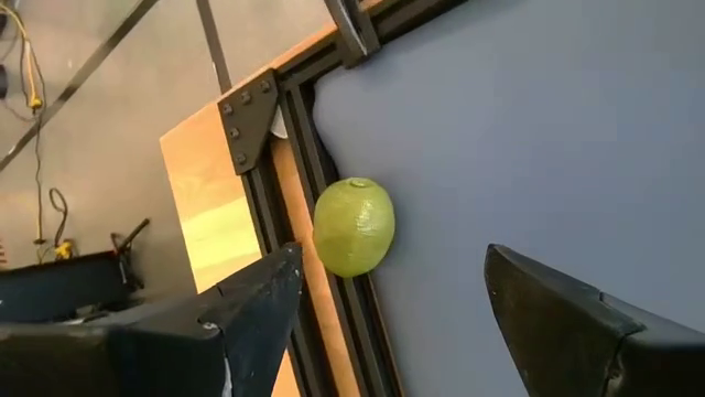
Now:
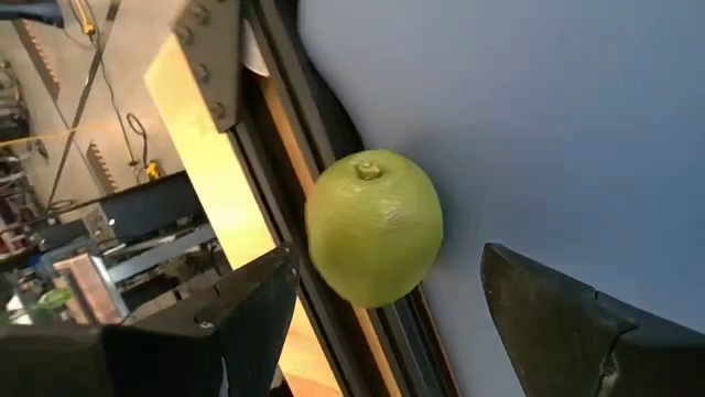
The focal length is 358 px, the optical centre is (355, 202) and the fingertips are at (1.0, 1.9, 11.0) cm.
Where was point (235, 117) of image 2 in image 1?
[254, 163]
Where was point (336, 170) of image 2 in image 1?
[333, 188]
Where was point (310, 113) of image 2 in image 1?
[313, 160]
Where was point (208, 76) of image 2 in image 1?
[239, 136]
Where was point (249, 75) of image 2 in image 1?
[269, 138]
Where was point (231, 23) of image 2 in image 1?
[270, 104]
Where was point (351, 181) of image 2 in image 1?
[343, 192]
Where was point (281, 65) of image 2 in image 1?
[298, 131]
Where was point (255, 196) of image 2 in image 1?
[253, 222]
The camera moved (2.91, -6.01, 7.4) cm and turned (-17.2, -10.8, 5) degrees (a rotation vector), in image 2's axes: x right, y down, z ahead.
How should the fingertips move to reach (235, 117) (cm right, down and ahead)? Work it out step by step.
Same point in image 1: (254, 163)
Lens distortion: small
Without the rotation = (254, 163) rotated by (17.2, 10.8, -5) degrees = (311, 57)
Disparity in x = 311 - 235 = 76 px
Pixels from centre = 311 - 355 = -44 px
Depth = (focal length * move right - pixels from centre * move ahead) / disparity = (358 * 2.91 - (-44) * 7.4) / 76 = (1041.78 - (-325.6)) / 76 = 1367.38 / 76 = 18.0 cm
Right of the camera = (x - centre x) * depth / focal length = (235 - 355) * 18.0 / 358 = -6.0 cm
Down from the camera = (y - centre y) * depth / focal length = (117 - 202) * 18.0 / 358 = -4.3 cm
Offset = (right, down, depth) - fingertips = (-6.0, -4.3, 18.0) - (1.0, 1.9, 11.0) = (-7.0, -6.2, 7.0) cm
Between the fingers? no
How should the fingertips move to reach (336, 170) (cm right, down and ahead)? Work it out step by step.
Same point in image 1: (333, 188)
Lens distortion: small
Without the rotation = (333, 188) rotated by (17.2, 10.8, -5) degrees = (396, 74)
Disparity in y = 74 - 170 = -96 px
Pixels from centre = 74 - 202 = -128 px
Depth = (focal length * move down - pixels from centre * move ahead) / disparity = (358 * (-6.01) - (-128) * 7.4) / (-96) = (-2151.58 - (-947.2)) / (-96) = -1204.38 / (-96) = 12.5 cm
Right of the camera = (x - centre x) * depth / focal length = (336 - 355) * 12.5 / 358 = -0.7 cm
Down from the camera = (y - centre y) * depth / focal length = (170 - 202) * 12.5 / 358 = -1.1 cm
Offset = (right, down, depth) - fingertips = (-0.7, -1.1, 12.5) - (1.0, 1.9, 11.0) = (-1.7, -3.0, 1.5) cm
Between the fingers? no
